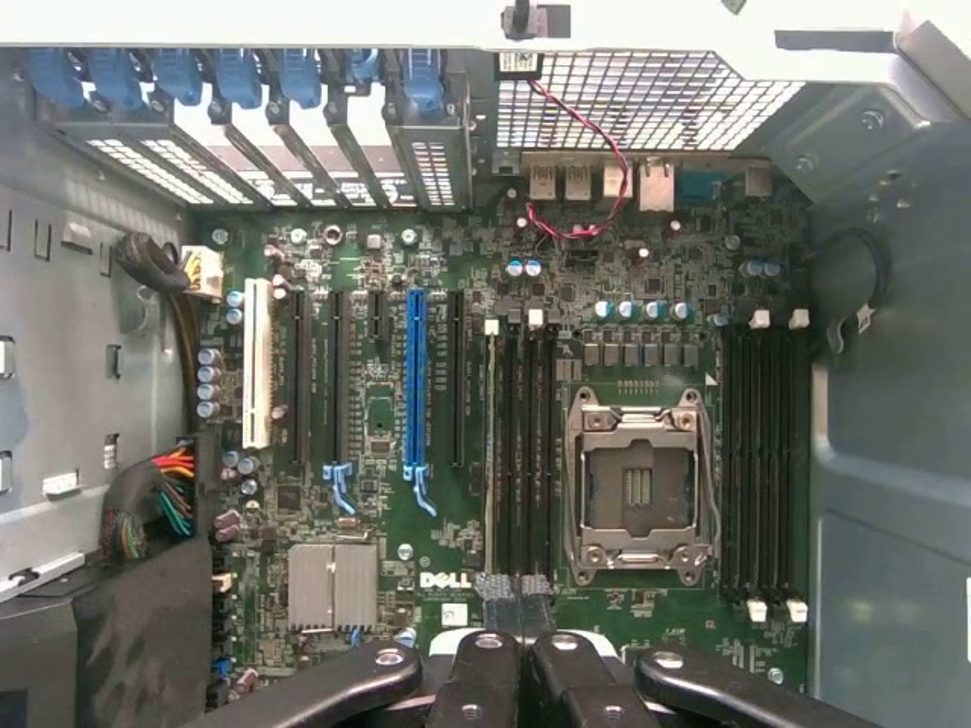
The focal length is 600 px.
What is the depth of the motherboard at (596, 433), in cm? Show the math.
Actual size ≈ 30.9 cm
Edges: (222, 437), (808, 432)
Apparent size = √((808 − 222)² + (437 − 432)²) = 586 px
Distance from the camera = focal length × actual size ÷ apparent size = 600 × 30.9 ÷ 586 = 31.6 cm
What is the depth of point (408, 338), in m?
0.307
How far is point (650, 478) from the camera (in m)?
0.313
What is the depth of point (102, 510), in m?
0.248
